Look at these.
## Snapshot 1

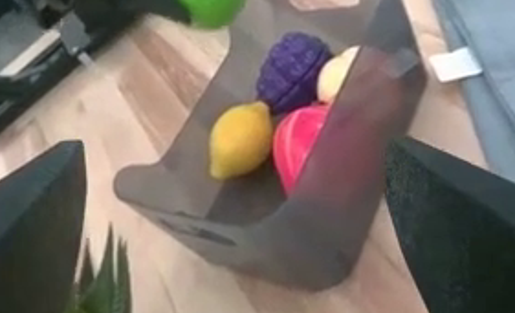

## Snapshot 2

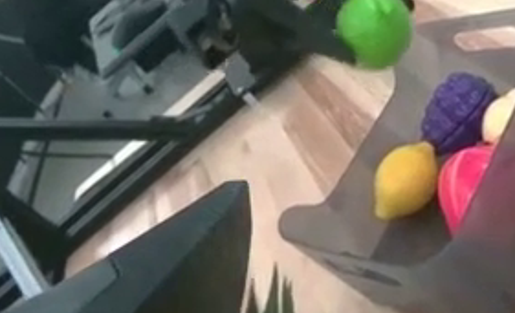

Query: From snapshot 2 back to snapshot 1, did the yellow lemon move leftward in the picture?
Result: yes
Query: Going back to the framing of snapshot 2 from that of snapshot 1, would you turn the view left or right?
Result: left
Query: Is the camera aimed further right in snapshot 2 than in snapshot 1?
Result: no
